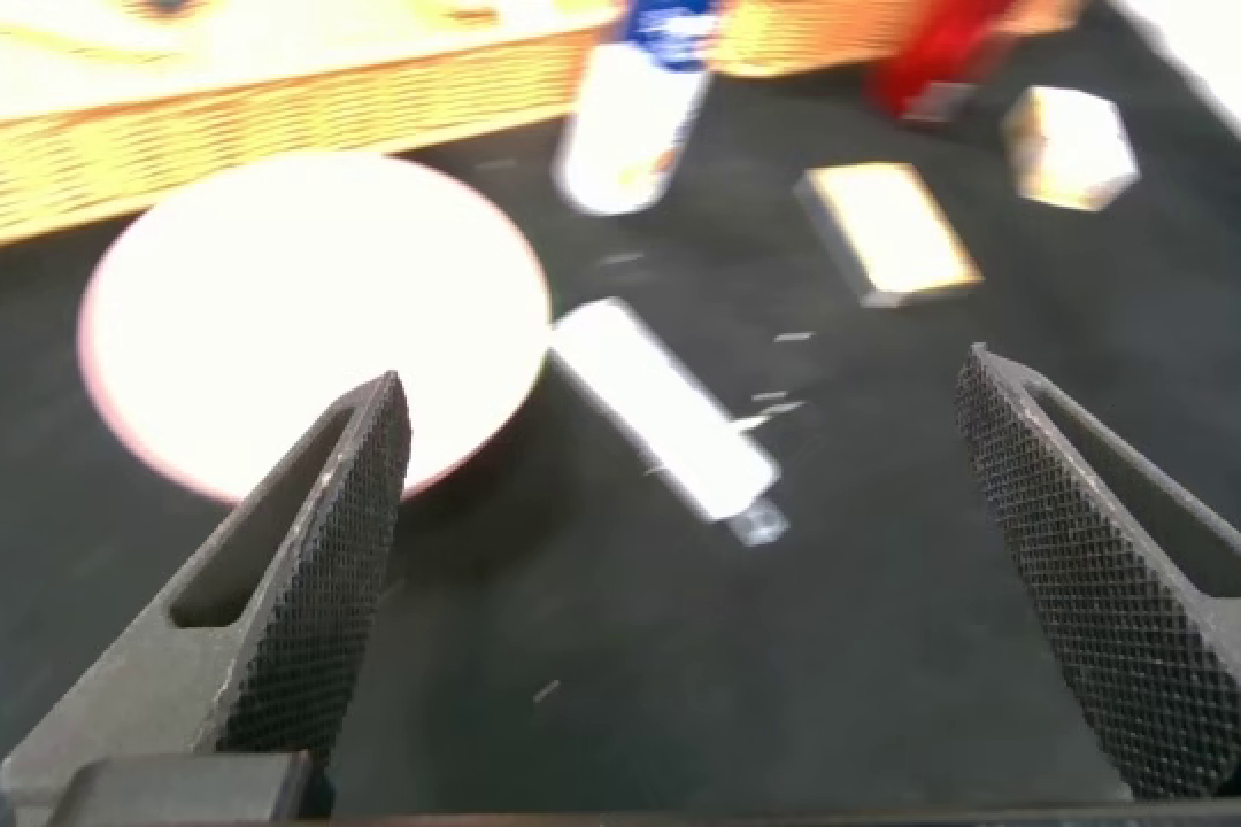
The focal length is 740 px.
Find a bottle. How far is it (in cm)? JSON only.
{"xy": [644, 83], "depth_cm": 35.0}
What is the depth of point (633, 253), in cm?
41.3
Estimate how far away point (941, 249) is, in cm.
45.8
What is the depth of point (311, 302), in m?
0.34
